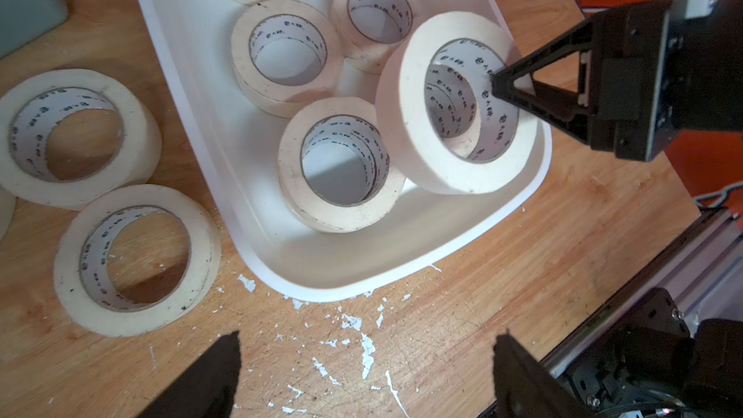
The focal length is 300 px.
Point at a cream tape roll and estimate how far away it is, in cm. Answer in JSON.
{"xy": [460, 42], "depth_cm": 22.2}
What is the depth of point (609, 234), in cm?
41.6
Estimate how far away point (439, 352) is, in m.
0.327
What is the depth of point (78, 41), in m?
0.307
